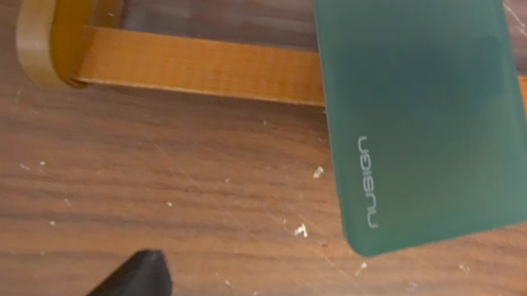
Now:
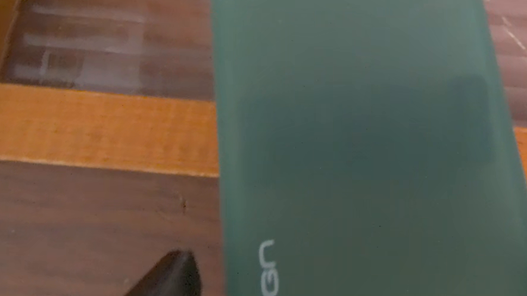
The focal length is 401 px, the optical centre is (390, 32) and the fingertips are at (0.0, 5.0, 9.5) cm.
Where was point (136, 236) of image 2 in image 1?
[232, 149]
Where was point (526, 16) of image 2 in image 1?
out of view
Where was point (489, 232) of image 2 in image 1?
[499, 137]
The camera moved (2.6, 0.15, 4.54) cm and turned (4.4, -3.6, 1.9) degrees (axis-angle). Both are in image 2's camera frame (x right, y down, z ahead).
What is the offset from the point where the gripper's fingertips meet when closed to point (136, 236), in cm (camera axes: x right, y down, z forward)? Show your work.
In image 1: (232, 149)
Lens distortion: small
Without the rotation = (232, 149) rotated by (-4.4, 3.6, -1.9) degrees = (261, 185)
Parallax in x = 261 − 136 = 125 px
Pixels from centre = 261 − 390 = -129 px
Depth = (focal length × move right − pixels from centre × move ahead) / parallax = (401 × 2.6 − (-129) × 4.54) / 125 = (1042.6 − (-585.66)) / 125 = 1628.26 / 125 = 13.0 cm
Right of the camera ≈ -8.3 cm
Down from the camera ≈ 6.2 cm
From the fingertips = (right, down, depth) − fingertips = (-8.3, 6.2, 13.0) − (0.0, 5.0, 9.5) = (-8.3, 1.2, 3.5) cm
Would the fingertips close on that exact spot? no
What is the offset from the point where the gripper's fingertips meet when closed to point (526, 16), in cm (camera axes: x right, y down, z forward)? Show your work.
In image 1: out of view, so can't triangulate
Estimated depth ≈ 14.4 cm
Right of the camera = (x − centre x) × depth / focal length = (526 − 390) × 14.4 / 401 = 4.9 cm
Down from the camera = (y − centre y) × depth / focal length = (16 − 32) × 14.4 / 401 = -0.6 cm
From the fingertips = (right, down, depth) − fingertips = (4.9, -0.6, 14.4) − (0.0, 5.0, 9.5) = (4.9, -5.6, 4.9) cm
Would the fingertips close on that exact spot? no
